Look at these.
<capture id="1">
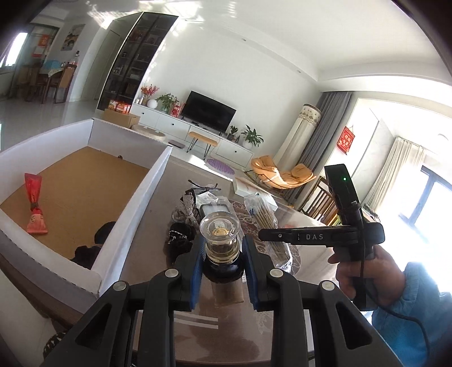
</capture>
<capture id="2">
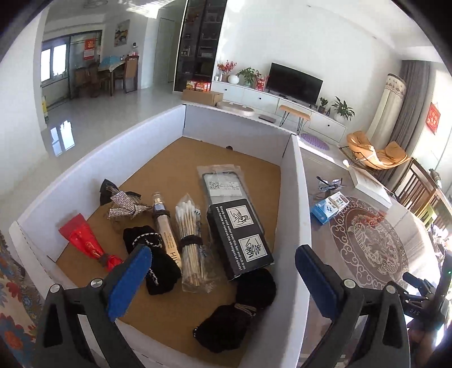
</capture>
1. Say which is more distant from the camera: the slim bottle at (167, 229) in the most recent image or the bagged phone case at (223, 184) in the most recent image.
bagged phone case
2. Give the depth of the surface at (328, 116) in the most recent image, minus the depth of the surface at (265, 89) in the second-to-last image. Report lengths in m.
-0.41
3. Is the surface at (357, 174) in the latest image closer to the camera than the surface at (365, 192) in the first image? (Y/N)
Y
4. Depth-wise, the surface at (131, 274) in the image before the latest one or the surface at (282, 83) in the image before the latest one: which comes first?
surface at (131, 274) in the image before the latest one
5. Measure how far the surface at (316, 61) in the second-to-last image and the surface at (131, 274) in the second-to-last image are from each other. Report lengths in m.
3.66
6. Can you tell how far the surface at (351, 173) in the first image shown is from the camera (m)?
2.46
